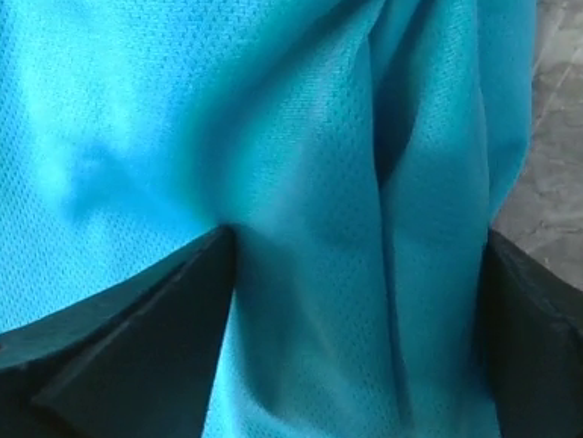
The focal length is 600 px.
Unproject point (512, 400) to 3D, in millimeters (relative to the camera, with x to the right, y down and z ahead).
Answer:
(41, 34, 108)

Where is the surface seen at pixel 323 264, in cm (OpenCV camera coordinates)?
(0.7, 0.9, 12.5)

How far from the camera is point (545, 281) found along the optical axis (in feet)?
0.334

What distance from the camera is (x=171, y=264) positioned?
4.74 inches

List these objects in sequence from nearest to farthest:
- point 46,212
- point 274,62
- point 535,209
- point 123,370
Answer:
point 123,370
point 274,62
point 535,209
point 46,212

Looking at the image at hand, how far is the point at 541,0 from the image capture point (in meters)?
0.117

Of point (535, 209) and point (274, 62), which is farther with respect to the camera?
point (535, 209)

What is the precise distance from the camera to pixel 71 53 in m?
0.136

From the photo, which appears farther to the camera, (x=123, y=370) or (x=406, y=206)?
(x=406, y=206)

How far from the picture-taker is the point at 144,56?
0.122 m

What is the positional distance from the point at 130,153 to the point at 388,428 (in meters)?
0.084

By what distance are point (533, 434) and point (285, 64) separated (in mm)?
79

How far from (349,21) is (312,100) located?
16 millimetres

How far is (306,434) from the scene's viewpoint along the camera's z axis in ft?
0.477

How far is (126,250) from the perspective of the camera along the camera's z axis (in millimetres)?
157

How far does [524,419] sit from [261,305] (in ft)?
0.212

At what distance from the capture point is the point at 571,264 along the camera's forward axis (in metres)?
0.140

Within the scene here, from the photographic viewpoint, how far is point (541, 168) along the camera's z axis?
0.435 ft

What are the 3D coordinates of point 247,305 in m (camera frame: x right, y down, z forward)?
(-0.010, 0.020, 0.146)

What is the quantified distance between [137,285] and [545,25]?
9.7cm

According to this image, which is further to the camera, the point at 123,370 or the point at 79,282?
the point at 79,282

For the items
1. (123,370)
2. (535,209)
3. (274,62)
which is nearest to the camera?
(123,370)
